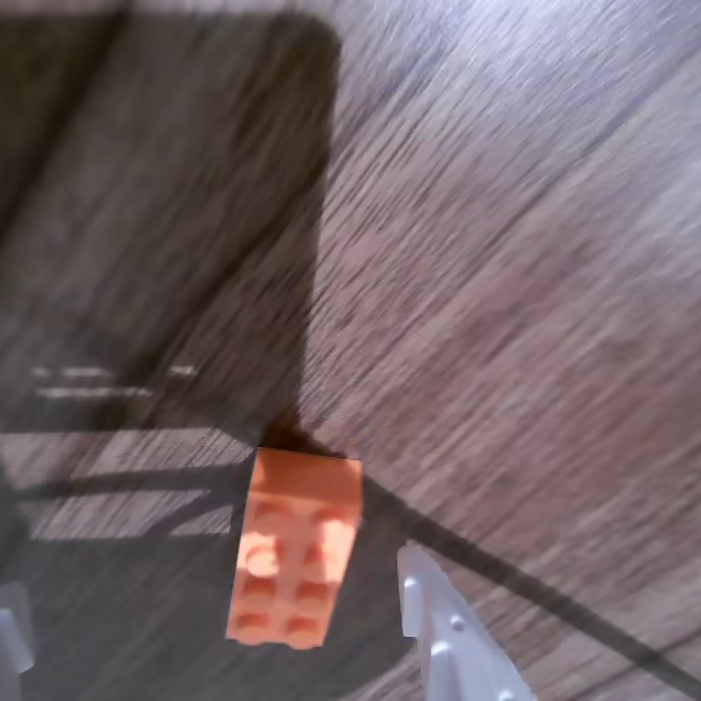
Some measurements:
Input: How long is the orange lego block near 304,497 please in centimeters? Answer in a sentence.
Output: In the real world, the longest dimension of the orange lego block near 304,497 is about 3 cm.
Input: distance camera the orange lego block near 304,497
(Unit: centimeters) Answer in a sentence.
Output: In camera coordinates, the orange lego block near 304,497 has a depth of 8 cm.
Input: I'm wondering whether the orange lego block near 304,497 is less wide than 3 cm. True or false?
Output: True
